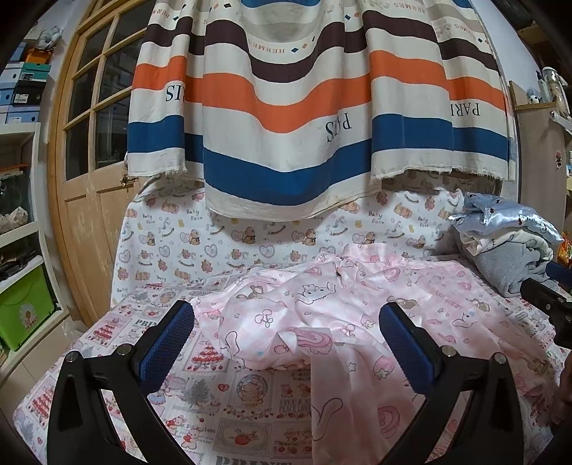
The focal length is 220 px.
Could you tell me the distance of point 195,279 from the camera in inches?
19.67

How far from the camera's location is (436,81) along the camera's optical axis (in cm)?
28.5

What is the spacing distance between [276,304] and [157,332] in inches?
6.91

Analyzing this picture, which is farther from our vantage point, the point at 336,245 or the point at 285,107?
the point at 336,245

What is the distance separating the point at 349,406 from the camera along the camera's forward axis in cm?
10.0

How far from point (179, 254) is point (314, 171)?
1.190 ft

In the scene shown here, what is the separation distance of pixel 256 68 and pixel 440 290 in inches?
20.82

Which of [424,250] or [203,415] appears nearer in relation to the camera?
[203,415]

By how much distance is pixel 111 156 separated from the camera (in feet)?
3.403

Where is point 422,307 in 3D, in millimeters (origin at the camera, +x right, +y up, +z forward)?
(194, -96, 255)

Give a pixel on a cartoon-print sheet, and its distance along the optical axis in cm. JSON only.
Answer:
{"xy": [214, 393], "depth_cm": 15.5}

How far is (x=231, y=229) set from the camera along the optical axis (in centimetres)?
45.8

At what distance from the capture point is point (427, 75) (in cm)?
28.4

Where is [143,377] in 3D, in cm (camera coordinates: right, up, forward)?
(-4.9, -4.8, 5.3)

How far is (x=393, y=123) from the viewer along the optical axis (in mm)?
303

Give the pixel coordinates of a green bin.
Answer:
(25, 311)

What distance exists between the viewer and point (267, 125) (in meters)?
0.336

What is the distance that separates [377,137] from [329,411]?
0.378 m

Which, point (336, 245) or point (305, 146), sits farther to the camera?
point (336, 245)
